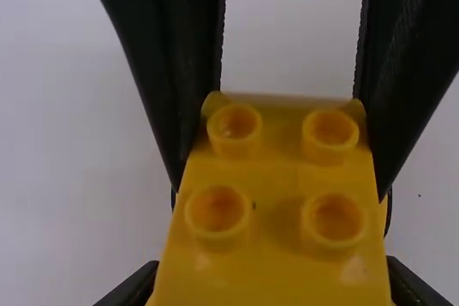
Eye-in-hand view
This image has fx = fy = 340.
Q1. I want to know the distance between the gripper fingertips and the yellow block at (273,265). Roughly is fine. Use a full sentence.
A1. The straight-line distance between the gripper tips and the yellow block at (273,265) is 5 cm.

